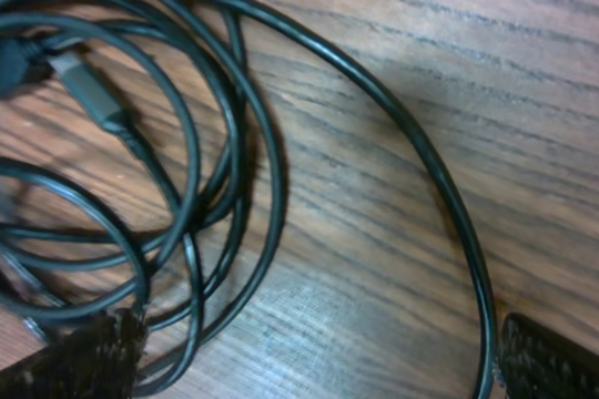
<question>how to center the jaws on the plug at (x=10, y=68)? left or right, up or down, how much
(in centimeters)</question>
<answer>left by 10.5 centimetres, up by 6.1 centimetres</answer>
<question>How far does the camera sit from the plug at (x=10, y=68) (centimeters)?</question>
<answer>about 11.8 centimetres</answer>
